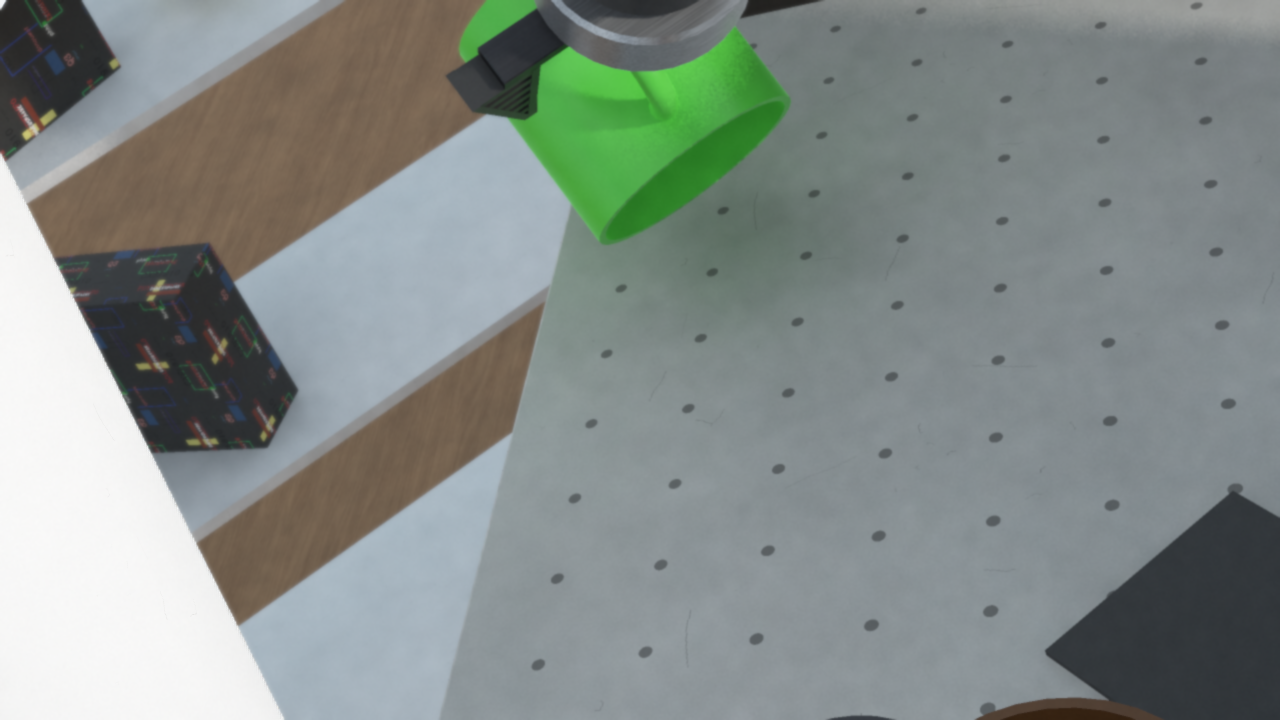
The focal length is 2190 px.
What distance is the mug at [639, 125] from the camera at (inches)?
The mug at [639, 125] sits about 30.6 inches away.

What's the distance between point [383, 177] and point [74, 645] (inches)?
approx 82.2 inches

depth of point [392, 465]
Use inches.
Roughly 79.9 inches from the viewpoint.

What's the distance to point [1079, 619] from the camera position (inches)?
Somewhere near 26.0 inches.

Pick the nearer of point [74, 645] and point [1046, 526].
It's point [74, 645].

